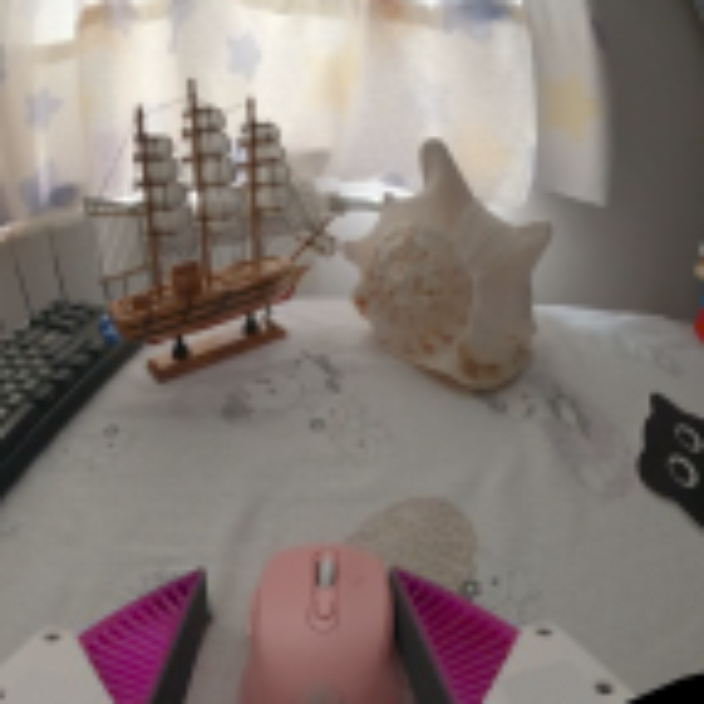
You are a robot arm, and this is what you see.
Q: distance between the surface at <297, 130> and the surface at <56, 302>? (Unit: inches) Approx. 17.1 inches
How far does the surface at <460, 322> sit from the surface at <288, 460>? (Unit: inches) Approx. 7.1 inches
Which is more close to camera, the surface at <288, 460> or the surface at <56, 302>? The surface at <288, 460>
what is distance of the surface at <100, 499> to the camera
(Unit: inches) Approx. 8.8 inches
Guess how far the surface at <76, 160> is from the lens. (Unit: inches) Approx. 22.4 inches
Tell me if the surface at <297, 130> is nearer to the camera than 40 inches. Yes
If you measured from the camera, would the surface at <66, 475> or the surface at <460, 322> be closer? The surface at <66, 475>
